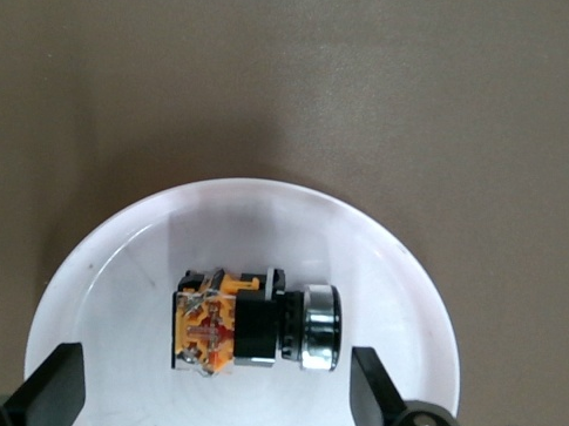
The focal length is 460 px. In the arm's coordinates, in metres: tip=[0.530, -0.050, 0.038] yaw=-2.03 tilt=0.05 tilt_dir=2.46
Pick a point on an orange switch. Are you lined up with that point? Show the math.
Orange switch: pixel (251, 319)
Where the gripper would land: (223, 339)
Error right in the image ≈ 0.011 m
Error up in the image ≈ 0.009 m
Image right, in the arm's axes = (cos(yaw), sin(yaw)) = (cos(-2.03), sin(-2.03)) = (-0.443, -0.896)
Image up, in the arm's axes = (-sin(yaw), cos(yaw)) = (0.896, -0.443)
Move = error right × image right + error up × image up = 0.011 × (-0.443, -0.896) + 0.009 × (0.896, -0.443) = (0.003, -0.014) m
New position = tip + move = (0.530, -0.050) + (0.003, -0.014) = (0.533, -0.064) m
Length of the move = √(0.003² + (-0.014)²) = 0.014 m
Lined up (within 0.02 m)? 0.014 < 0.02, so yes
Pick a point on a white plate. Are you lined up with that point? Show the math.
White plate: pixel (390, 261)
Where the gripper would land: (223, 339)
Error right in the image ≈ 0.069 m
Error up in the image ≈ 0.026 m
Image right, in the arm's axes = (cos(yaw), sin(yaw)) = (cos(-2.03), sin(-2.03)) = (-0.443, -0.896)
Image up, in the arm's axes = (-sin(yaw), cos(yaw)) = (0.896, -0.443)
Move = error right × image right + error up × image up = 0.069 × (-0.443, -0.896) + 0.026 × (0.896, -0.443) = (-0.007, -0.073) m
New position = tip + move = (0.530, -0.050) + (-0.007, -0.073) = (0.523, -0.123) m
Length of the move = √((-0.007)² + (-0.073)²) = 0.073 m
Lined up (within 0.02 m)? 0.073 ≥ 0.02, so no
